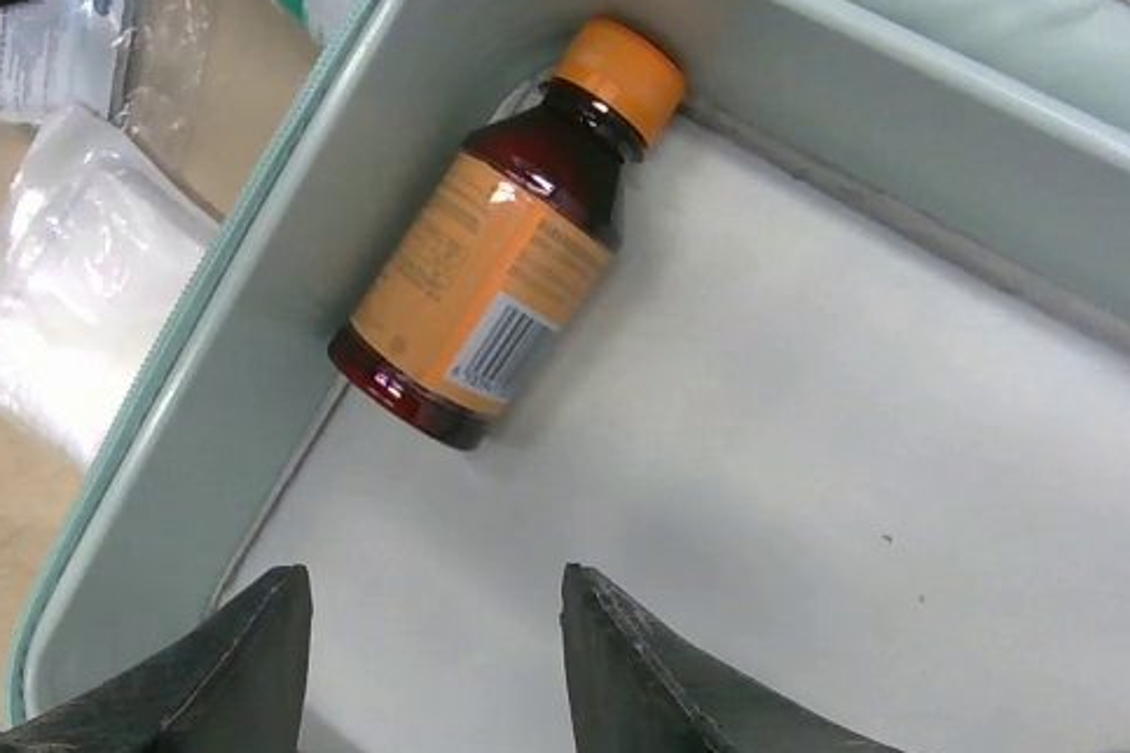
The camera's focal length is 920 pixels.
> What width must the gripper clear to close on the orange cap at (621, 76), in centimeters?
Close to 1.5 centimeters.
